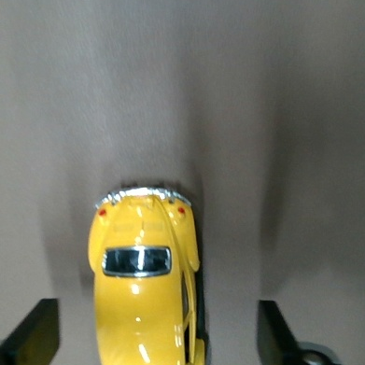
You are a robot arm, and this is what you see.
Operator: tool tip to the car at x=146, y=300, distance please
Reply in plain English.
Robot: The distance separating the car at x=146, y=300 from the fingertips is 3.1 cm.
